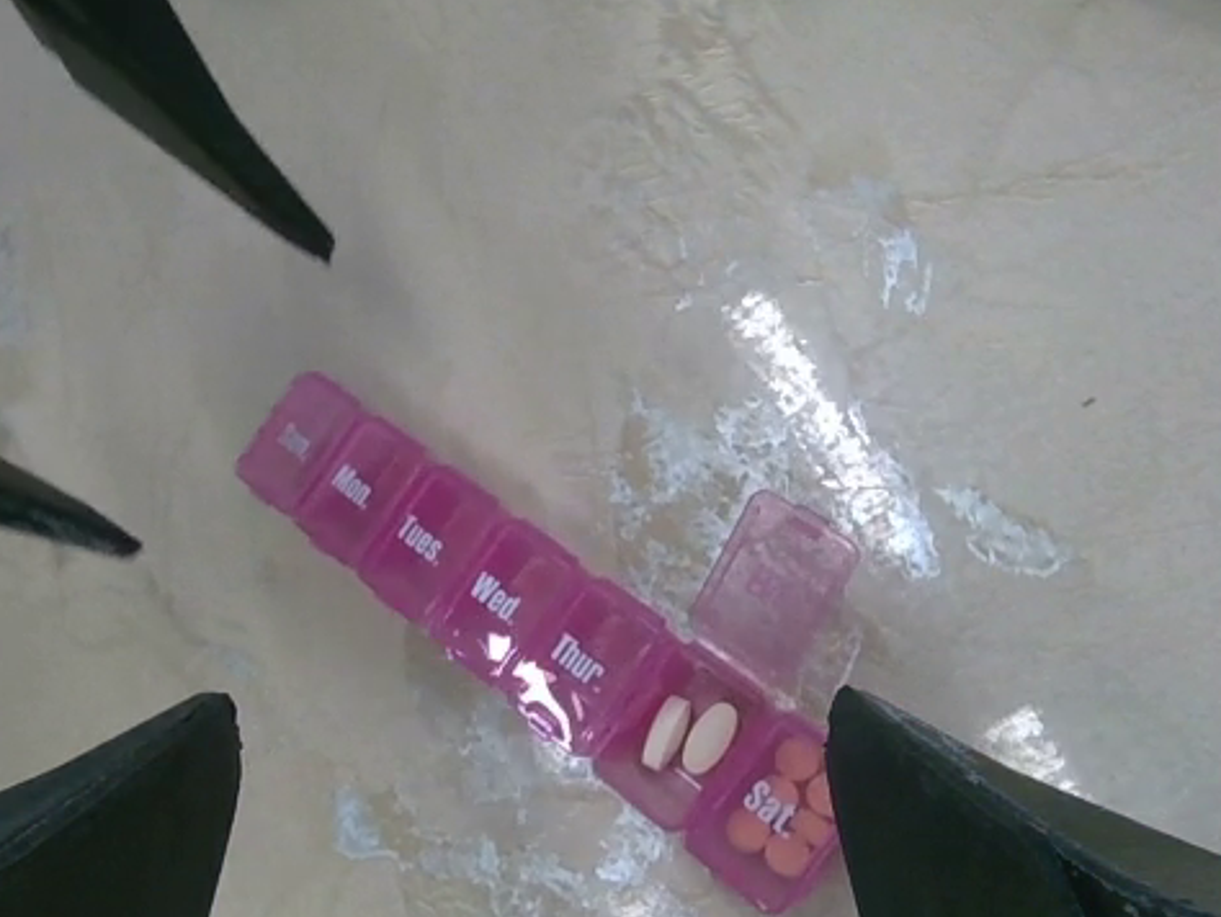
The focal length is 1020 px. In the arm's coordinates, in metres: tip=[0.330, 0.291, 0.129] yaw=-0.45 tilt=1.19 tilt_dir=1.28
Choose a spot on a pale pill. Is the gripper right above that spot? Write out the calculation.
Pale pill: pixel (714, 730)
Where the gripper would land: (687, 777)
Gap right in the image ≈ 0.007 m
Gap up in the image ≈ 0.011 m
Image right, in the arm's axes = (cos(yaw), sin(yaw)) = (cos(-0.45), sin(-0.45)) = (0.900, -0.435)
Image up, in the arm's axes = (-sin(yaw), cos(yaw)) = (0.435, 0.900)
Move = gap right · image right + gap up · image up = 0.007 · (0.900, -0.435) + 0.011 · (0.435, 0.900) = (0.011, 0.007) m
New position = tip + move = (0.330, 0.291) + (0.011, 0.007) = (0.341, 0.298) m
Distance to move = √(0.011² + 0.007²) = 0.013 m
Lined up (within 0.02 m)? 0.013 < 0.02, so yes
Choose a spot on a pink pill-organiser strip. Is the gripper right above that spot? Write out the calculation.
Pink pill-organiser strip: pixel (544, 629)
Where the gripper would land: (687, 777)
Gap right in the image ≈ -0.032 m
Gap up in the image ≈ 0.037 m
Image right, in the arm's axes = (cos(yaw), sin(yaw)) = (cos(-0.45), sin(-0.45)) = (0.900, -0.435)
Image up, in the arm's axes = (-sin(yaw), cos(yaw)) = (0.435, 0.900)
Move = gap right · image right + gap up · image up = -0.032 · (0.900, -0.435) + 0.037 · (0.435, 0.900) = (-0.013, 0.047) m
New position = tip + move = (0.330, 0.291) + (-0.013, 0.047) = (0.317, 0.338) m
Distance to move = √((-0.013)² + 0.047²) = 0.049 m
Lined up (within 0.02 m)? 0.049 ≥ 0.02, so no
